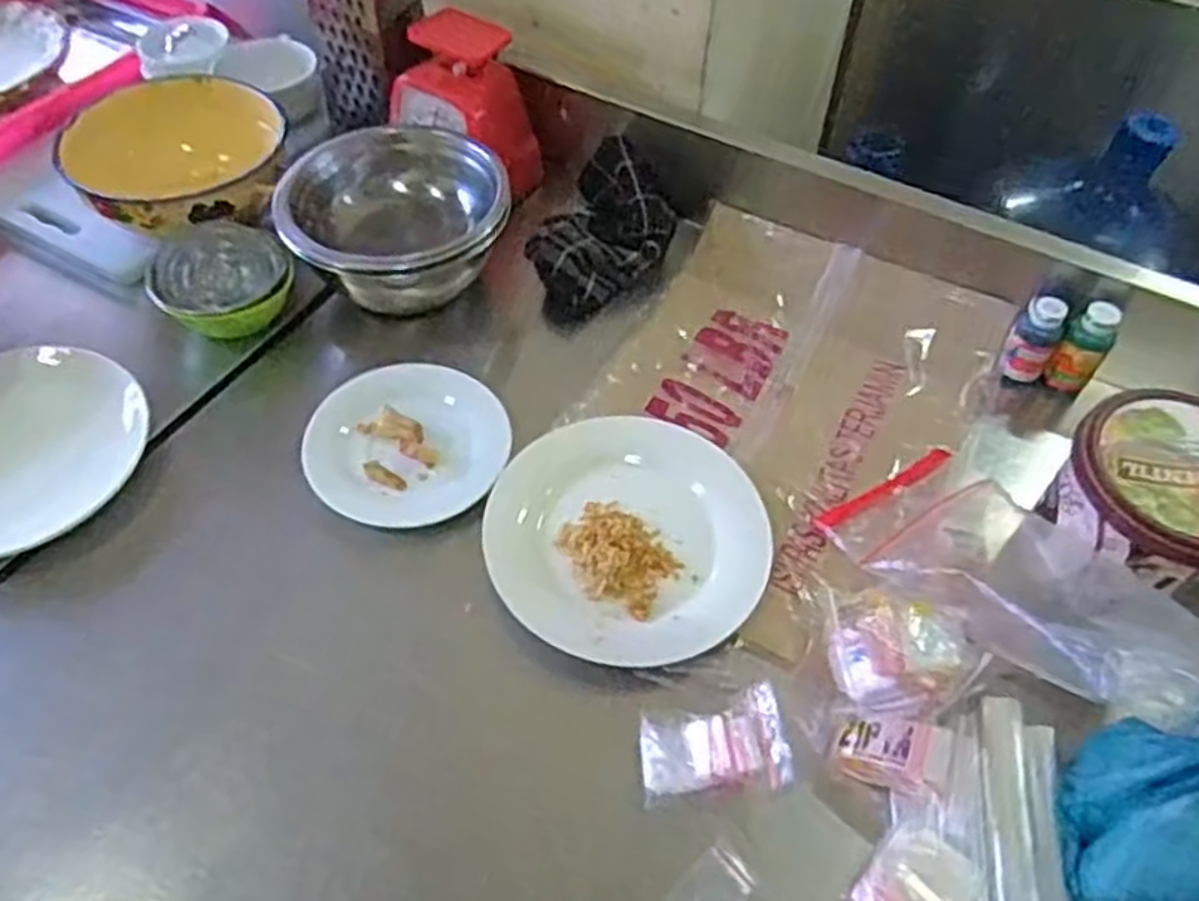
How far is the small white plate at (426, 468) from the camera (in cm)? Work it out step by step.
Opposite edges: (299, 449), (512, 448)
Real size ≈ 16.1 cm
Apparent size = √((512 - 299)² + (449 - 448)²) = 213 px
Focal length ≈ 910 px
Distance = focal length · real size / apparent size = 910 · 16.1 / 213 = 68.8 cm
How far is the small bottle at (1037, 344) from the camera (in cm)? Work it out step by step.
Opposite edges: (1055, 296), (1010, 381)
Real size ≈ 7.8 cm
Apparent size = √((1055 - 1010)² + (381 - 296)²) = 96 px
Distance = focal length · real size / apparent size = 910 · 7.8 / 96 = 73.9 cm
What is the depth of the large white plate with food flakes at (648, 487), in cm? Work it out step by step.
Opposite edges: (481, 541), (774, 541)
Real size ≈ 20.8 cm
Apparent size = 774 - 481 = 293 px
Distance = focal length · real size / apparent size = 910 · 20.8 / 293 = 64.6 cm
